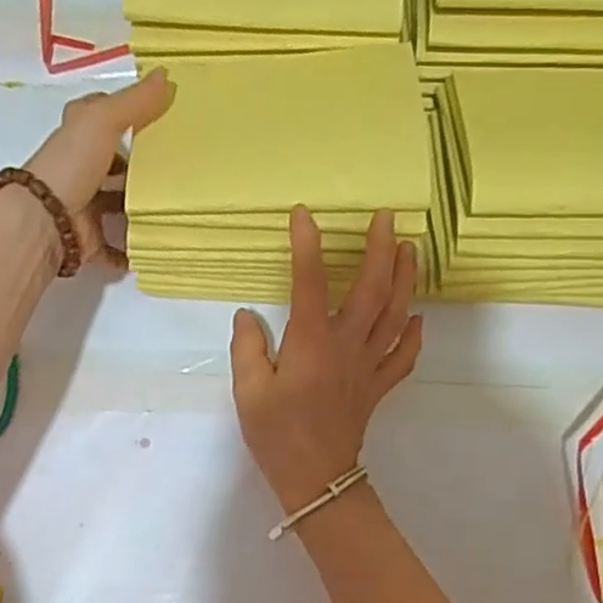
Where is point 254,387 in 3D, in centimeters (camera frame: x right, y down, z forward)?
(-2.4, 4.3, 38.4)

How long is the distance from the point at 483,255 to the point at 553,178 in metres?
0.054

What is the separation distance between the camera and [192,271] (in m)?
0.460

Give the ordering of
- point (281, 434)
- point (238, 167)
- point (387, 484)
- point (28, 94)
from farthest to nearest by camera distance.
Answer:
1. point (28, 94)
2. point (387, 484)
3. point (238, 167)
4. point (281, 434)

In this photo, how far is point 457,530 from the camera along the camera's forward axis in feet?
1.527

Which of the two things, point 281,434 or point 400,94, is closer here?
point 281,434

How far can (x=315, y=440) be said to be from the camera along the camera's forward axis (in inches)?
14.54

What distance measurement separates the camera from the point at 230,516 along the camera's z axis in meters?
0.449

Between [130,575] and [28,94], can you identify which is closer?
[130,575]

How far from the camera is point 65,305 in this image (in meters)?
0.487

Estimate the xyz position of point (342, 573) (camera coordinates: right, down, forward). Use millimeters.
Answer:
(18, 122, 345)

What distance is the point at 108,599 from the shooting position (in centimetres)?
43.4

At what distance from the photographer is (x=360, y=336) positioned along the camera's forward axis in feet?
1.298

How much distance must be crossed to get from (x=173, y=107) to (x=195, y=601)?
0.925 ft

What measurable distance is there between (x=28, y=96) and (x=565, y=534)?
1.530 ft

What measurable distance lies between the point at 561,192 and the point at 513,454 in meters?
0.157

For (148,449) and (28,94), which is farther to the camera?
(28,94)

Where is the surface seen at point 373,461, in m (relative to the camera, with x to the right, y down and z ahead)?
(0.045, 0.100, 0.485)

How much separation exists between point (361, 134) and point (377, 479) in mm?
210

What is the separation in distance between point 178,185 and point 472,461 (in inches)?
9.43

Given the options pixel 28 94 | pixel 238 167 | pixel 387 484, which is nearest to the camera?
pixel 238 167

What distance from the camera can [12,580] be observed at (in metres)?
0.431

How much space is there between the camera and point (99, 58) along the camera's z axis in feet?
1.840
